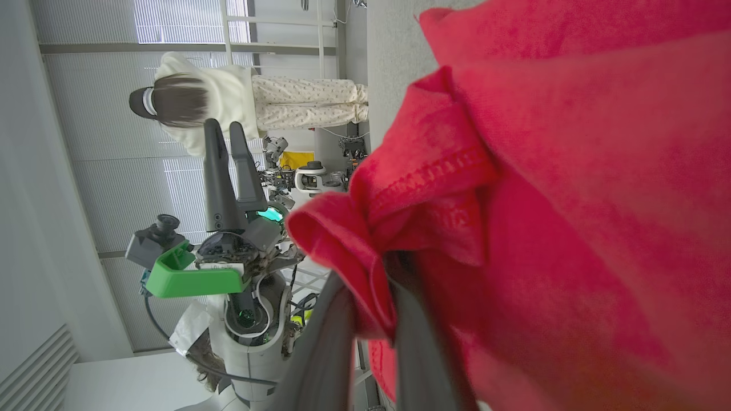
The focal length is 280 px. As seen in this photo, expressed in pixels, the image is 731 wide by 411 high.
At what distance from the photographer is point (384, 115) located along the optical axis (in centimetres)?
33.3

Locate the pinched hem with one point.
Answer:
[370, 285]

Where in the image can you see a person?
(239, 103)

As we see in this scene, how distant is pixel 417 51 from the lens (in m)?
0.222
